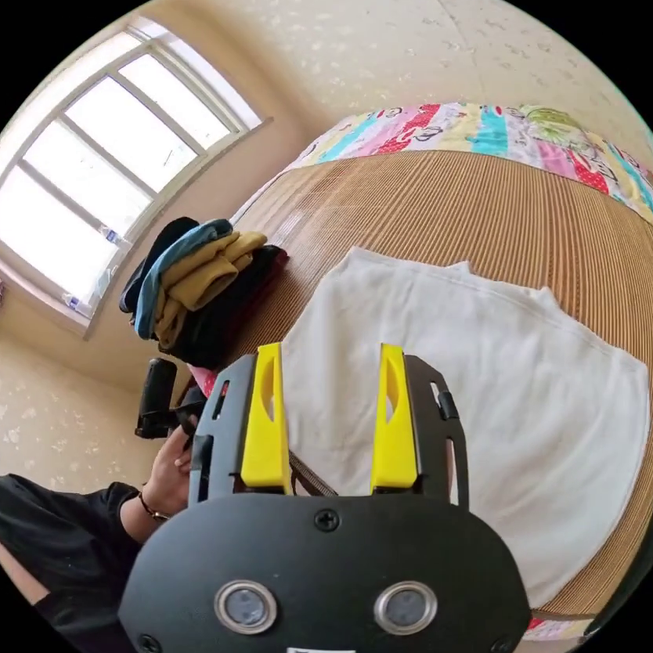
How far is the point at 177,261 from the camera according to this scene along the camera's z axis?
0.380 metres

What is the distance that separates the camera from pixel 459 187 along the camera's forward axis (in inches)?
17.14

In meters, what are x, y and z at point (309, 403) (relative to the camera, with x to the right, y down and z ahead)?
(-0.028, 0.124, 0.341)

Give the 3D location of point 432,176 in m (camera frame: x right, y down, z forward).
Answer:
(0.289, -0.424, 0.498)

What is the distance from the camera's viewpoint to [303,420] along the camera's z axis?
333 millimetres

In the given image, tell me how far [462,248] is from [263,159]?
174.2 centimetres

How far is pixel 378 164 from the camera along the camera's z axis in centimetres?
65.3

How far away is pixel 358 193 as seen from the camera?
1.977 feet

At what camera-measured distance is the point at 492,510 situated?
0.155 m

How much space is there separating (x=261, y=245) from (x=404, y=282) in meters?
0.337

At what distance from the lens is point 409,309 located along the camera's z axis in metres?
0.327

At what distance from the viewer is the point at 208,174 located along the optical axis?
4.138 ft

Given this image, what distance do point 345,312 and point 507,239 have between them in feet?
1.144

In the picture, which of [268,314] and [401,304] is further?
[268,314]

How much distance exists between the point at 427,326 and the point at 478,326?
2.86 inches

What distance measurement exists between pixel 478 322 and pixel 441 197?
36.4 cm

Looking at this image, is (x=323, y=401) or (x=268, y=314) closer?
(x=323, y=401)

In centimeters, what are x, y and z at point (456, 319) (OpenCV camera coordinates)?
(18.5, -1.4, 28.4)

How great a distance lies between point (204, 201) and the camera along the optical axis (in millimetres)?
1321

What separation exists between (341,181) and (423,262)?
0.522 m

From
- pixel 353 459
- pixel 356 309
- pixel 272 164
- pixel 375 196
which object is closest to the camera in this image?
pixel 353 459

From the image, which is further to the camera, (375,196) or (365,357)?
(375,196)

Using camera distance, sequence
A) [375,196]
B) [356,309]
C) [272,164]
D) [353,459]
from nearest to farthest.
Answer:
[353,459] < [356,309] < [375,196] < [272,164]
